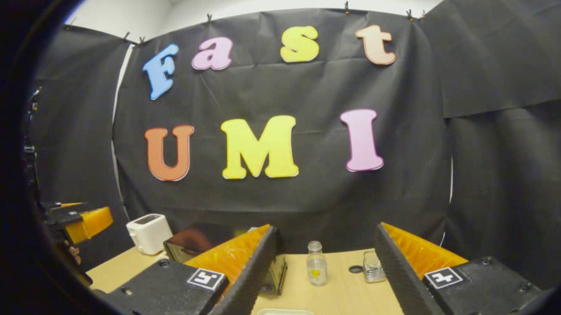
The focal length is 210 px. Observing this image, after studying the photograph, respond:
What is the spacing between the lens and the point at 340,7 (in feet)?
2.764

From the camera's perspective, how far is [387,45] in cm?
79.6

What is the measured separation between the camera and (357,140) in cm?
81.7

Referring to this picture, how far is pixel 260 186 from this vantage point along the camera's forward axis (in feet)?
2.943

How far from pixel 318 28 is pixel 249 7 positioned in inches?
19.63

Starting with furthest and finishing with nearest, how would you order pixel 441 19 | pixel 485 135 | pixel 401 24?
pixel 401 24, pixel 441 19, pixel 485 135

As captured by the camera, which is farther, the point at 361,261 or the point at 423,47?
the point at 423,47

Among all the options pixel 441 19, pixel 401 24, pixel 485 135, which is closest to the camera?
pixel 485 135

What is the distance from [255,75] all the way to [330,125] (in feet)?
1.465

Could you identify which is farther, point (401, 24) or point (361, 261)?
point (401, 24)

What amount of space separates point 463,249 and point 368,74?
107.9cm

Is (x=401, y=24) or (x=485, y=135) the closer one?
(x=485, y=135)

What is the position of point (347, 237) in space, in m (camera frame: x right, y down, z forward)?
(0.287, 0.420, 0.824)

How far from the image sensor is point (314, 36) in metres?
0.848

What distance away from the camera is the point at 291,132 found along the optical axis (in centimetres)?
87.4

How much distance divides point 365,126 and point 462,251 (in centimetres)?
84.4

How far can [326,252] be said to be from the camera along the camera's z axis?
0.837 meters

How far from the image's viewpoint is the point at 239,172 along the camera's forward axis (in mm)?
913

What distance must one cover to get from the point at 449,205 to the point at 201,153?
4.094 feet

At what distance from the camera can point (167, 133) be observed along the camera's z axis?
3.012 ft

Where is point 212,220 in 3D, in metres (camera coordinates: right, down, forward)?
(-0.351, 0.351, 0.919)

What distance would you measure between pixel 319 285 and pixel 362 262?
0.202 m

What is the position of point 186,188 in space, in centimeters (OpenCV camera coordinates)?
(-47.9, 17.6, 92.6)
